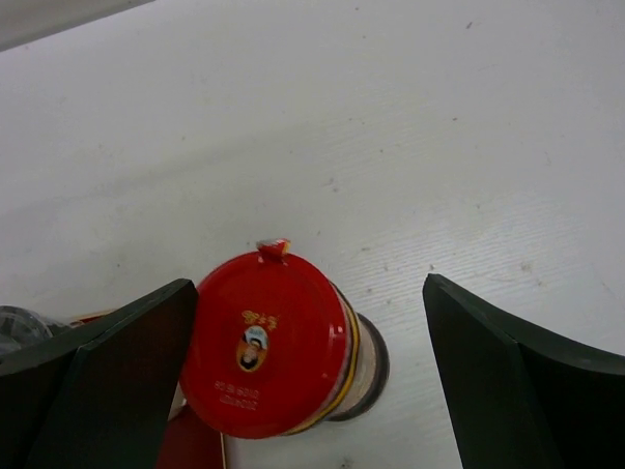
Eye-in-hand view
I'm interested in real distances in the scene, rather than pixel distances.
spatial distance point 408,65 to point 232,47 ... 6.1 in
camera depth of point 564,174 ... 11.1 in
point 425,439 depth estimate ... 9.7 in
how much farther point 19,186 is than point 254,424 ... 8.9 in
point 232,47 depth ... 14.2 in
